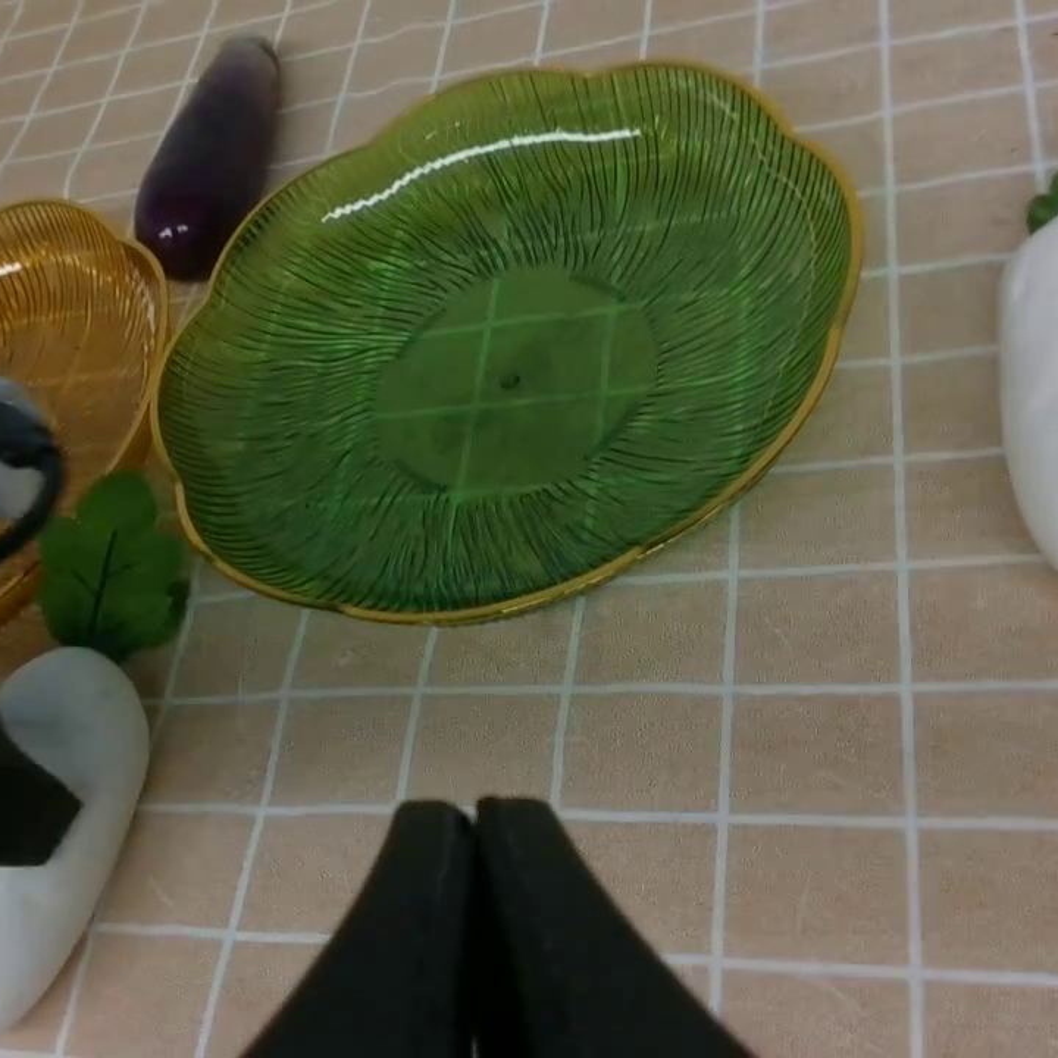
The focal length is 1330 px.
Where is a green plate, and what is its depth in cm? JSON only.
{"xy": [500, 357], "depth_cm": 49.5}
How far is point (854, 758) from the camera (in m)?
0.365
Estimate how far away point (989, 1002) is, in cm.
32.2
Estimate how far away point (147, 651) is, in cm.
48.2
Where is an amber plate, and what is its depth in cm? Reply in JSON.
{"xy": [18, 291], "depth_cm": 60.7}
